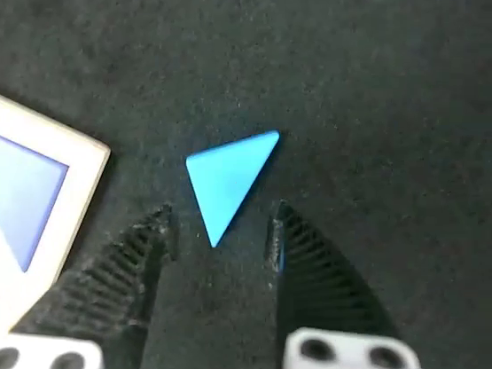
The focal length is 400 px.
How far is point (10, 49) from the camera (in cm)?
14.1
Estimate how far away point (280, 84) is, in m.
0.143
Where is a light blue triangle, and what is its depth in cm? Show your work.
Location: (230, 179)
Opposite edges: (189, 156), (248, 191)
Size in pixels = sqrt((248 - 189)^2 + (191 - 156)^2) = 69 px
Real size ≈ 2.5 cm
Distance from the camera = focal length * real size / size in pixels = 400 * 2.5 / 69 = 14.5 cm
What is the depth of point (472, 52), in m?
0.140
